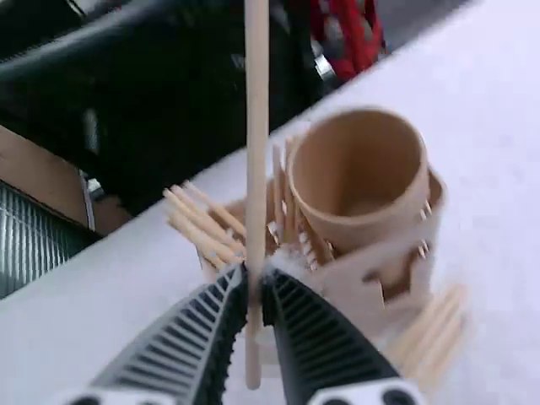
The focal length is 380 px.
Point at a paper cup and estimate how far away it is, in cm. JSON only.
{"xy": [359, 177], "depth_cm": 26.8}
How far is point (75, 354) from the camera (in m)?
0.398
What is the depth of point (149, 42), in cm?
45.3
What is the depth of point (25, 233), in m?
1.019
